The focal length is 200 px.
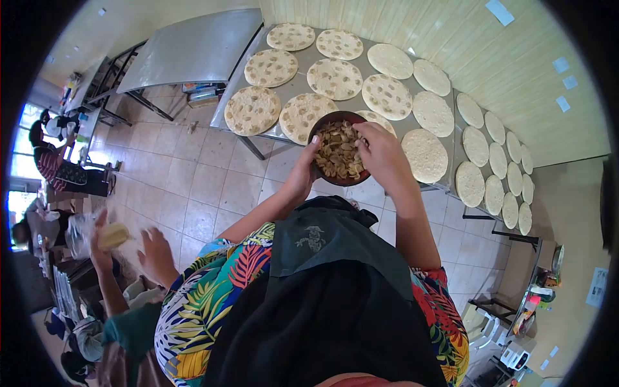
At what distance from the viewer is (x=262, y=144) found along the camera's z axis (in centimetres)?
132.8

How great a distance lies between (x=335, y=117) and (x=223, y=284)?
1.150 ft

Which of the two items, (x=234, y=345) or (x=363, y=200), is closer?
(x=234, y=345)

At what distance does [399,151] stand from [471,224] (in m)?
1.697

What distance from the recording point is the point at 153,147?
1320 mm

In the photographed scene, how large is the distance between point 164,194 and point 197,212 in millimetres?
378

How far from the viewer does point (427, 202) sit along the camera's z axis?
4.370ft

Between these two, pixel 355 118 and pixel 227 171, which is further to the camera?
pixel 227 171

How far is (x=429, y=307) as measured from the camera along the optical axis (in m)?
0.189

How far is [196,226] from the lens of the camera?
1349mm

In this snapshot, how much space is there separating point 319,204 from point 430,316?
36.5 cm

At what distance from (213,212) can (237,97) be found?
1010 millimetres

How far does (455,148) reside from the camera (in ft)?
2.283

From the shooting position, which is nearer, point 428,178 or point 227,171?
point 428,178

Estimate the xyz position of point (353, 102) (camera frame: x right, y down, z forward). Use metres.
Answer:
(0.145, -0.368, 0.641)

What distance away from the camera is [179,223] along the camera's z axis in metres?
1.335

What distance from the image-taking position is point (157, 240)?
13.95 inches

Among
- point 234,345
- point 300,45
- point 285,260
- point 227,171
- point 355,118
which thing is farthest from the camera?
point 227,171

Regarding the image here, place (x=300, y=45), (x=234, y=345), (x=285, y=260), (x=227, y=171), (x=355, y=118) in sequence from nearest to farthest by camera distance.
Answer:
(x=234, y=345) < (x=285, y=260) < (x=355, y=118) < (x=300, y=45) < (x=227, y=171)

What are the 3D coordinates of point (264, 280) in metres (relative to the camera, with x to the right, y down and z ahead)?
(-0.051, 0.081, 0.194)

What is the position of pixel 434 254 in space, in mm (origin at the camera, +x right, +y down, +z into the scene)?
(226, 95, 313)

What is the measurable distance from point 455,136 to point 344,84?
55.7cm

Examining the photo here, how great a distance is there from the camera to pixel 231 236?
1.135ft
